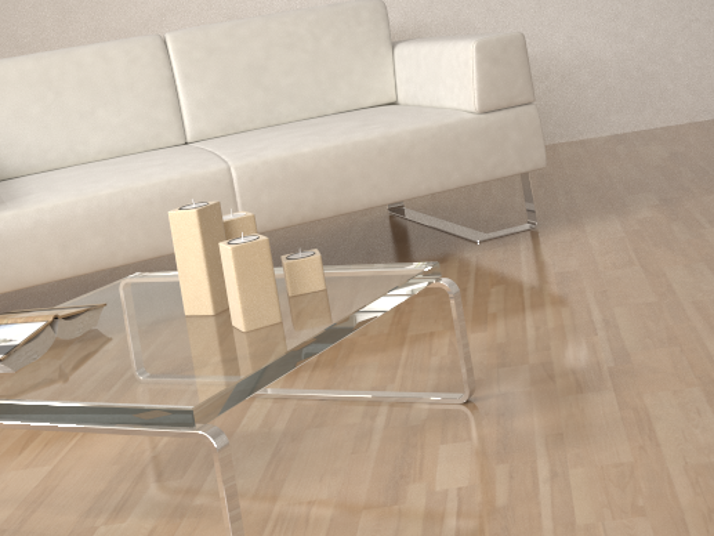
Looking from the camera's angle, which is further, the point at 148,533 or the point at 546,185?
the point at 546,185

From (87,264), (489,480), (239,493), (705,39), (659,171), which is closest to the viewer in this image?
(489,480)

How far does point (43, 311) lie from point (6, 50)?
11.2 feet

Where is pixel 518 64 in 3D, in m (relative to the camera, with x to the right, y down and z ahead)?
(0.45, -0.55, 3.32)

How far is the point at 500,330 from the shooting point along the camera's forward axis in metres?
2.65

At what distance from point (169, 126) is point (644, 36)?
227 centimetres

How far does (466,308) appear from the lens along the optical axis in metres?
2.86

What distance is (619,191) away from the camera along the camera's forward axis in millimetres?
3879

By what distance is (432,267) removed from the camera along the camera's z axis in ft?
7.25

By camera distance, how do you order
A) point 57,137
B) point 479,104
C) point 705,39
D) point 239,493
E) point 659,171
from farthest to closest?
point 705,39
point 659,171
point 57,137
point 479,104
point 239,493

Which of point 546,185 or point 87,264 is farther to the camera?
point 546,185

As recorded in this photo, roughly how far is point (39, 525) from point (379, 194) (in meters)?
1.42

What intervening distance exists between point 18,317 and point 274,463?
50 cm

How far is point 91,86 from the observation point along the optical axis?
3593mm

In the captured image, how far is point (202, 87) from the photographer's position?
12.1ft

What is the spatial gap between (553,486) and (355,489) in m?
0.31

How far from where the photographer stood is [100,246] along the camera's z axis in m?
3.04

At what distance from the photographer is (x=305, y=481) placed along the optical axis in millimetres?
2049

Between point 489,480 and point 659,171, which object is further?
point 659,171

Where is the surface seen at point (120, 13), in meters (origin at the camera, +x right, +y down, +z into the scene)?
(-1.04, -1.09, 5.21)

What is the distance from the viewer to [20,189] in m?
3.18

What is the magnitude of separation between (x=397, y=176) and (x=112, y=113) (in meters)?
0.93

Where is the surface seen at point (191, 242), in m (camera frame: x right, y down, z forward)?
(-0.28, -0.05, 2.12)
